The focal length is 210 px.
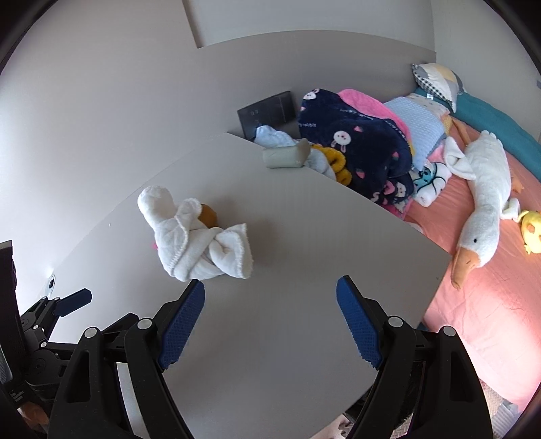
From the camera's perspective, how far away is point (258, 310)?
0.188 m

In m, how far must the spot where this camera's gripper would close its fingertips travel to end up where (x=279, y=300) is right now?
0.071

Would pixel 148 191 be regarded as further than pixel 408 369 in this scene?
Yes

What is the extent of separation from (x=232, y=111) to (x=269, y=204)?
11.89 inches

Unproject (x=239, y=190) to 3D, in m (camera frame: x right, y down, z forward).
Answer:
(-0.045, -0.054, 0.302)

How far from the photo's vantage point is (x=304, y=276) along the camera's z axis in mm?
201

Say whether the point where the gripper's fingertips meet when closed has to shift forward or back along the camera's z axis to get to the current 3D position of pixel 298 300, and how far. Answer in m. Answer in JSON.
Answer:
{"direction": "forward", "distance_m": 0.058}

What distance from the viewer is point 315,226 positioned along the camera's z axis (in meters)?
0.236

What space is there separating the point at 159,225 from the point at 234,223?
0.328 feet

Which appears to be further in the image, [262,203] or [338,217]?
[262,203]

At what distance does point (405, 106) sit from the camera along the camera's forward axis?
61.9 centimetres

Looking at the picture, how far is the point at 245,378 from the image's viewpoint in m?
0.148

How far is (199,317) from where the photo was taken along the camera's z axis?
0.191 metres

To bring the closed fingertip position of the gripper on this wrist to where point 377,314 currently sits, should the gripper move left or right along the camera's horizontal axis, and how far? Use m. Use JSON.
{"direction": "right", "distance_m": 0.046}

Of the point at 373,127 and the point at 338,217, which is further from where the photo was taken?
the point at 373,127

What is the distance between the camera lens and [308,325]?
0.560 feet

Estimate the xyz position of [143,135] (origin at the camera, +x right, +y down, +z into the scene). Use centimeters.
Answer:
(-25.4, -18.3, 33.0)

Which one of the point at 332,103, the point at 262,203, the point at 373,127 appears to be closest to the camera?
the point at 262,203

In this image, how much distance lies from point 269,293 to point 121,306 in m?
0.204

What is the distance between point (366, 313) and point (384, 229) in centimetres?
16.6

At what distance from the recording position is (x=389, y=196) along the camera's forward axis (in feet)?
1.323

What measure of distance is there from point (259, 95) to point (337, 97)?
0.640 ft

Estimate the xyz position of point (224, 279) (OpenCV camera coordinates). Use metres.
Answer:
(-0.050, 0.057, 0.215)

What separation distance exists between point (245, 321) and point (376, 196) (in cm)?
36.3

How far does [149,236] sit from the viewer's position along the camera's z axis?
0.281m

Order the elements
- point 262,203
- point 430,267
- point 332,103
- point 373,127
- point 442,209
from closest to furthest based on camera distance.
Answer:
point 430,267, point 262,203, point 373,127, point 332,103, point 442,209

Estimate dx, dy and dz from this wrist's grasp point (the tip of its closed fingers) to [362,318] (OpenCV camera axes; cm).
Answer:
(3.9, 0.3, -5.1)
